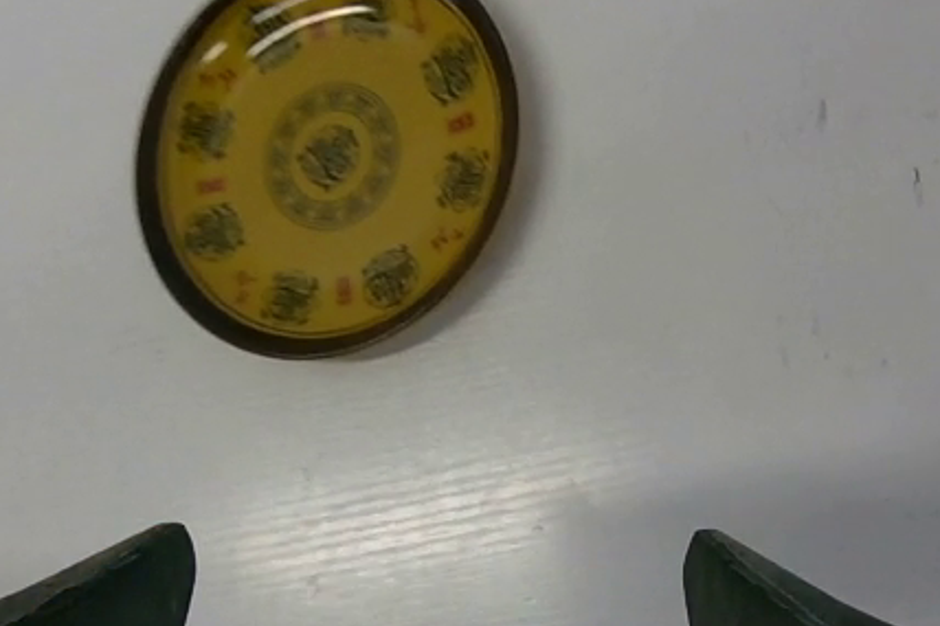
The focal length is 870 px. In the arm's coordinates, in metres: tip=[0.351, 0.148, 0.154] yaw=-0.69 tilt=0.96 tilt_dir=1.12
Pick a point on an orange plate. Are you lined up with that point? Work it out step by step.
Orange plate: at (328, 150)
Where the gripper would land if it went straight down: (591, 520)
Gap right in the image ≈ -0.095 m
Gap up in the image ≈ 0.134 m
Image right, in the arm's axes = (cos(yaw), sin(yaw)) = (cos(-0.69), sin(-0.69)) = (0.771, -0.637)
Image up, in the arm's axes = (-sin(yaw), cos(yaw)) = (0.637, 0.771)
Move = gap right * image right + gap up * image up = -0.095 * (0.771, -0.637) + 0.134 * (0.637, 0.771) = (0.012, 0.164) m
Goal = tip + move = (0.351, 0.148) + (0.012, 0.164) = (0.363, 0.312) m
Length of the move = sqrt(0.012^2 + 0.164^2) = 0.164 m
Lined up (within 0.02 m)? 0.164 >= 0.02, so no
